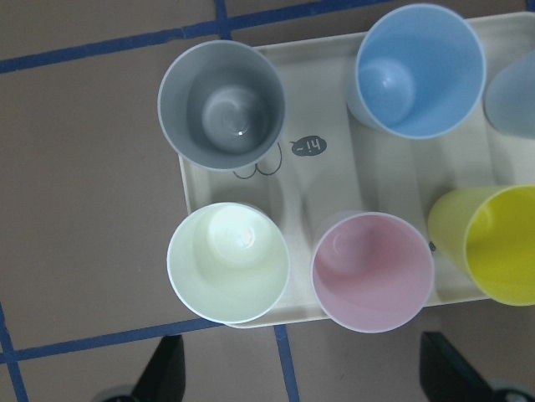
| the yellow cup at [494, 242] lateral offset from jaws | Right: 152 mm. |
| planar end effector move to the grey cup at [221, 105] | Left: 52 mm, up: 116 mm. |
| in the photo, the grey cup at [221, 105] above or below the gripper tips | Above. |
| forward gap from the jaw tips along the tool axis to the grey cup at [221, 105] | 156 mm. |
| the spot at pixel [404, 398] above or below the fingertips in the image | Below. |
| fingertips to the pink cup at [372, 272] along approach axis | 125 mm. |
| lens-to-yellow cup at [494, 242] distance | 286 mm. |
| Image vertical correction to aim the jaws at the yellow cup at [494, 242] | Up. |
